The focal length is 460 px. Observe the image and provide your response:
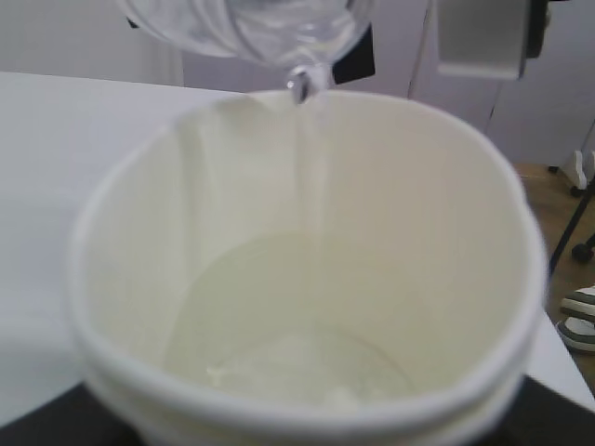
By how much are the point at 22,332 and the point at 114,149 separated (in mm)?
173

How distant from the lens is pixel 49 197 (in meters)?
0.276

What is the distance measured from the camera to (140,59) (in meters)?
1.095

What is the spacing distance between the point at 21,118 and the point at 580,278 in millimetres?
1447

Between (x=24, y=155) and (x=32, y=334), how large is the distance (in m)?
0.171

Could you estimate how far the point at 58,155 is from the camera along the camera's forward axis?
0.320m

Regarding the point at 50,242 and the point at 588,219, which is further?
the point at 588,219

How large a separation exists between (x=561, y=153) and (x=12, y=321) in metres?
2.008

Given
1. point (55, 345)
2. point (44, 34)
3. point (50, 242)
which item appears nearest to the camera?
point (55, 345)

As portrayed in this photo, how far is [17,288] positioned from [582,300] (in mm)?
1198

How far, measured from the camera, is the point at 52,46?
2.608 feet

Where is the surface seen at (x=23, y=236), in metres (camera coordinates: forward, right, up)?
(0.243, -0.144, -0.015)

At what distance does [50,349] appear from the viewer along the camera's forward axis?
185mm

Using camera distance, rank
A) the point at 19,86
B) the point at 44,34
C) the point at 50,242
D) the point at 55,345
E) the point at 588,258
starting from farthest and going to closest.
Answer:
the point at 588,258, the point at 44,34, the point at 19,86, the point at 50,242, the point at 55,345

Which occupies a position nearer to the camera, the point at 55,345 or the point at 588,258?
the point at 55,345

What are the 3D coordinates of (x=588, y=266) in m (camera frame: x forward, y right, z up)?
(1.387, 0.876, -0.176)

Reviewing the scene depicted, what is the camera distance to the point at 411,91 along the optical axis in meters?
1.678

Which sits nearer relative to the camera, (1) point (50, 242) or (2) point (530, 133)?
(1) point (50, 242)

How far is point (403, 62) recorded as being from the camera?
1630 mm

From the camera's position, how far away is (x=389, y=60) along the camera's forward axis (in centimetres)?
162.8

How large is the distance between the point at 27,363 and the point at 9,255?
0.075 meters

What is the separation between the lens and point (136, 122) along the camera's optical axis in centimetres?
38.0

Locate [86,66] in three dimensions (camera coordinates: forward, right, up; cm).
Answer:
(90.0, -41.1, 27.6)
